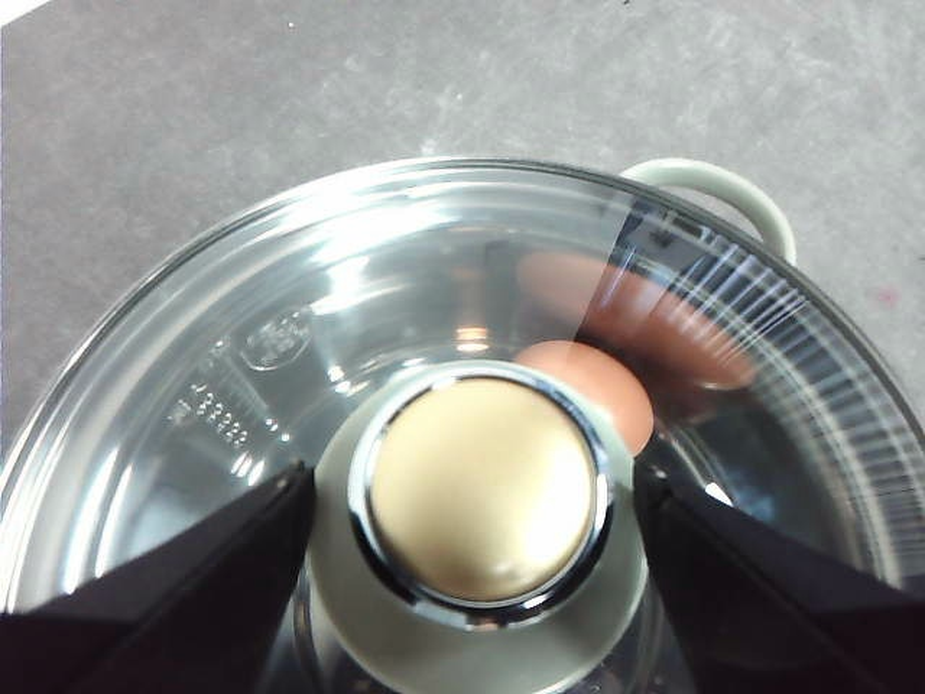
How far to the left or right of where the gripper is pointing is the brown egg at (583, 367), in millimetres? right: 40
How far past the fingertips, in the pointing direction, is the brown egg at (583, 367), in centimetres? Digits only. 10.6
